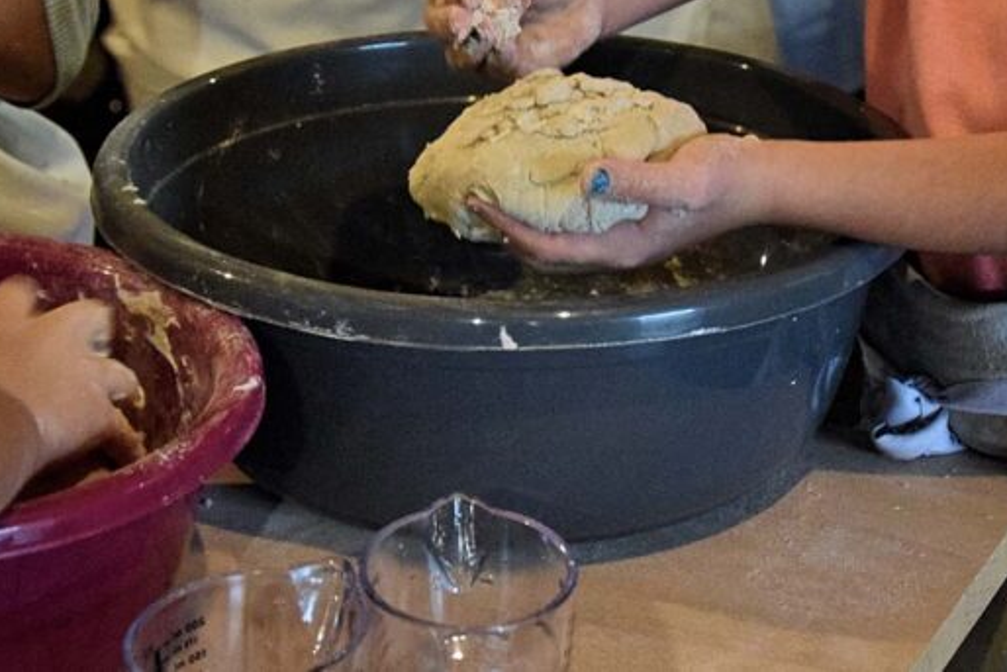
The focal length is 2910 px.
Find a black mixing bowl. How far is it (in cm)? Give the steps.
Location: (467, 314)
Edges: (100, 192), (835, 386)
Size in pixels = sqrt((835 - 100)**2 + (386 - 192)**2) = 760 px
Actual size ~ 38.0 cm
Distance = focal length * actual size / size in pixels = 2910 * 38.0 / 760 = 145.5 cm
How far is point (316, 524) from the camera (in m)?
1.506
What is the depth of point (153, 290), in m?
1.436
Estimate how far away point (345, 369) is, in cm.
140.9
